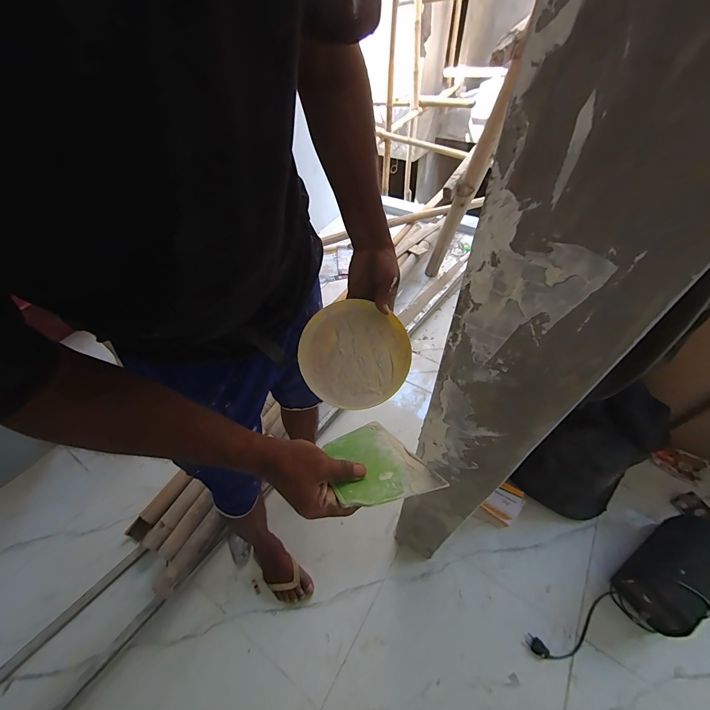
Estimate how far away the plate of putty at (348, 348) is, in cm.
51.4
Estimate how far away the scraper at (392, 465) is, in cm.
42.0
